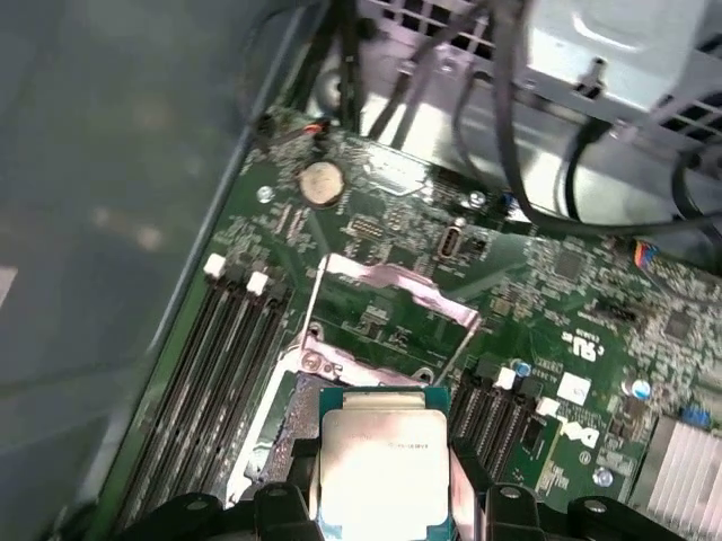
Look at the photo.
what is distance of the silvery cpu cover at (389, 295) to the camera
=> ~21.0 cm.
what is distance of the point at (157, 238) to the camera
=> ~17.1 cm.
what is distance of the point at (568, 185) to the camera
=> ~21.9 cm.
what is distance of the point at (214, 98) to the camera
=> ~17.3 cm.
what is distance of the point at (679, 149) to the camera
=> ~22.9 cm.
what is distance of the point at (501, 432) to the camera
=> ~20.1 cm.
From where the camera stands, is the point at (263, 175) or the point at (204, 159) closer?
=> The point at (204, 159).
